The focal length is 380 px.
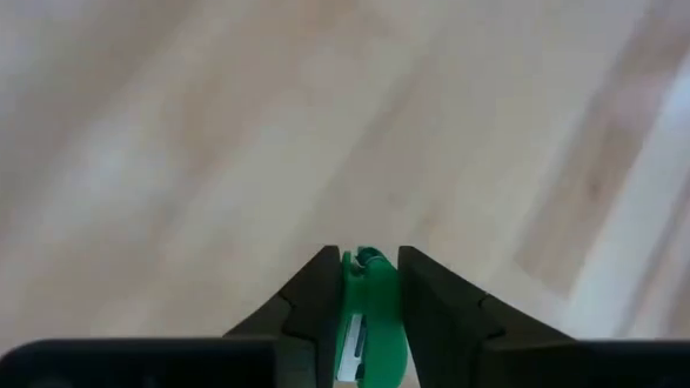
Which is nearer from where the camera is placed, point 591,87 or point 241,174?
point 241,174

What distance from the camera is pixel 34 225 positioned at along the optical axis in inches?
5.36

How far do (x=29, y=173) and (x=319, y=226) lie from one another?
11.1 cm

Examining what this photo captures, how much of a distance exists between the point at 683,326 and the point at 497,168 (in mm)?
145

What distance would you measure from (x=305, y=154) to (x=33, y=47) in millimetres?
109

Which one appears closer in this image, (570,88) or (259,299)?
(259,299)

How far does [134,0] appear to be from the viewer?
0.149m

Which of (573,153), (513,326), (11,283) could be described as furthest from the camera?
(573,153)

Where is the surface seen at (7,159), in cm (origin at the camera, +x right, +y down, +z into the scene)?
(-12.3, -1.3, 13.5)

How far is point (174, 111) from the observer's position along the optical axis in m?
0.151

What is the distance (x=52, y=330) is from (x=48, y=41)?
10.8 cm

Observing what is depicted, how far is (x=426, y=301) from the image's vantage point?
8.0 cm

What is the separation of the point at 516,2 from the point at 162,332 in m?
0.225

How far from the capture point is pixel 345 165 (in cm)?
16.8

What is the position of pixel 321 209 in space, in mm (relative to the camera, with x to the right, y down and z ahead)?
(-10, 7, 164)

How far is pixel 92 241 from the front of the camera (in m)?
0.141

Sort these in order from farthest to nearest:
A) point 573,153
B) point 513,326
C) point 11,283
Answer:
point 573,153, point 11,283, point 513,326

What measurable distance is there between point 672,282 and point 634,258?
3.1 centimetres

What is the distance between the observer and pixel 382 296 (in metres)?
0.095

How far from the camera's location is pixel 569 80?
202 millimetres

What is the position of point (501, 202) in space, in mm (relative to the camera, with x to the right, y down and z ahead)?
(76, 4, 188)

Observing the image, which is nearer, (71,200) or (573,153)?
(71,200)

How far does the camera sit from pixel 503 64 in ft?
0.630
